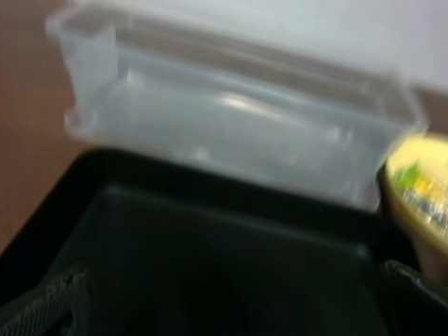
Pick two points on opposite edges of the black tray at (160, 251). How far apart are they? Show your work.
Actual size ≈ 28.1 cm
Opposite edges: (11, 244), (407, 244)
Size in the image = 407 − 11 = 396 px
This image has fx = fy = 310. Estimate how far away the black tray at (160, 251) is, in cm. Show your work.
Distance from the camera = focal length × actual size ÷ size in the image = 310 × 28.1 ÷ 396 = 22.0 cm
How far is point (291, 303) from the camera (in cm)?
22.7
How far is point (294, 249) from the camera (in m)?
0.260
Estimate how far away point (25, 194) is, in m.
0.251
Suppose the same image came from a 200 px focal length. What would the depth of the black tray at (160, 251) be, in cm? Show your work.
Distance from the camera = focal length × actual size ÷ size in the image = 200 × 28.1 ÷ 396 = 14.2 cm
